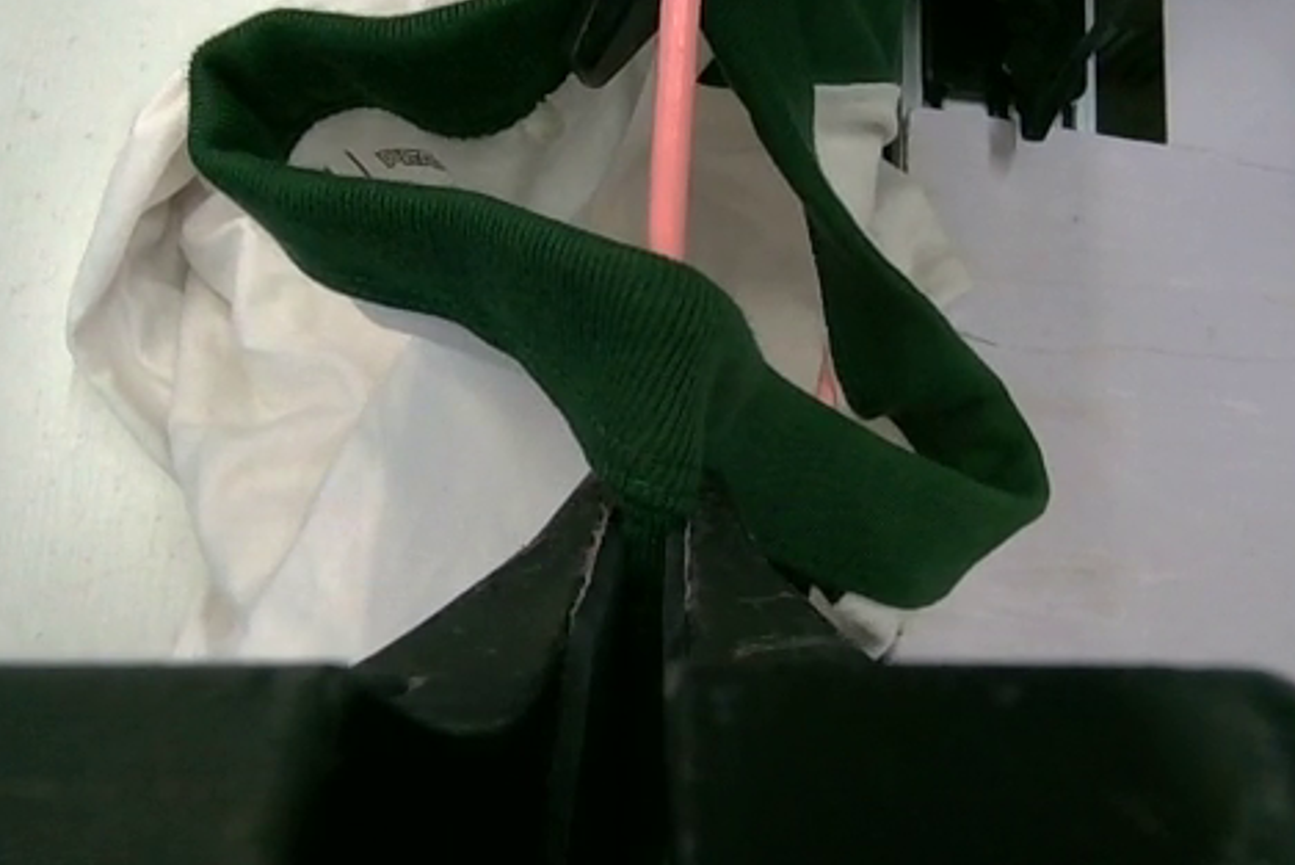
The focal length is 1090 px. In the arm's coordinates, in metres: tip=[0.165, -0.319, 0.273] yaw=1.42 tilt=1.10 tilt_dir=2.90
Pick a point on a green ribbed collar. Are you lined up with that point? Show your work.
Green ribbed collar: pixel (641, 426)
Spot straight below the gripper: (658, 491)
Offset right in the picture ≈ -0.006 m
Offset up in the picture ≈ 0.004 m
Picture right, in the arm's axes = (cos(yaw), sin(yaw)) = (cos(1.42), sin(1.42)) = (0.150, 0.989)
Picture up, in the arm's axes = (-sin(yaw), cos(yaw)) = (-0.989, 0.150)
Move = offset right × picture right + offset up × picture up = -0.006 × (0.150, 0.989) + 0.004 × (-0.989, 0.150) = (-0.005, -0.005) m
Target = tip + move = (0.165, -0.319) + (-0.005, -0.005) = (0.160, -0.324) m
Distance to move = √((-0.005)² + (-0.005)²) = 0.007 m
Lined up (within 0.02 m)? 0.007 < 0.02, so yes
